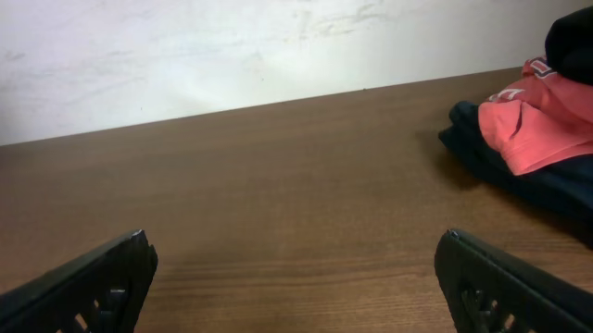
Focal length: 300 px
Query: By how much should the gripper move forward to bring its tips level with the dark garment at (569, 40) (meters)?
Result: 0.216 meters
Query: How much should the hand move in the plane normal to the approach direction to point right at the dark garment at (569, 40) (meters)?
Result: 0.242 meters to the right / 0.062 meters up
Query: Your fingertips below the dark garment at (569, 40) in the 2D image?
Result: yes
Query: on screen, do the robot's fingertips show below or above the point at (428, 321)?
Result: above
